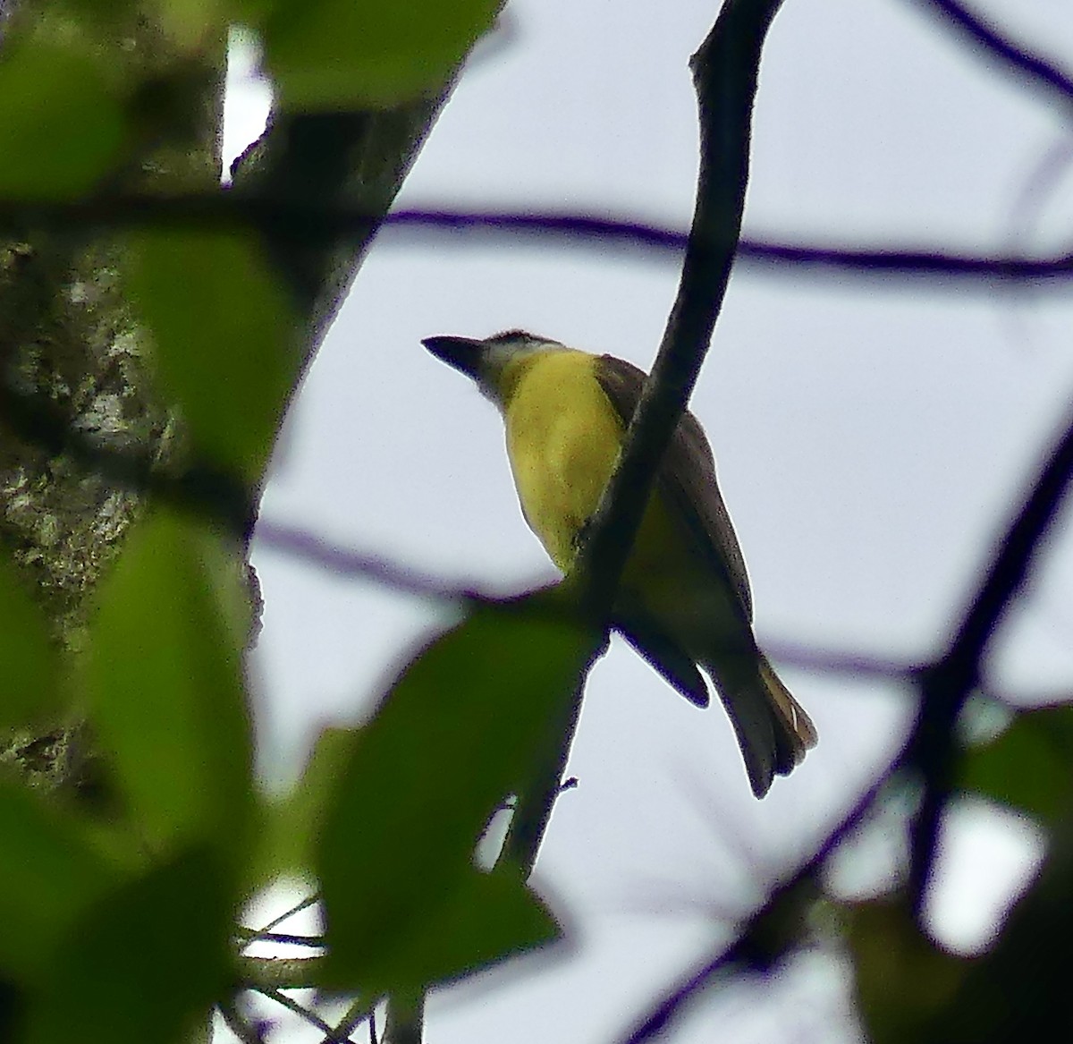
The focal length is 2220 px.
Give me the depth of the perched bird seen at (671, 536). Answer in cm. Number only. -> 72.9
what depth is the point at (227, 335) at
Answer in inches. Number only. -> 12.3
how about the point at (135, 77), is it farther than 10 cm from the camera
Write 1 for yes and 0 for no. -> 1
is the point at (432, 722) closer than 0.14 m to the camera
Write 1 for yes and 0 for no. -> 0
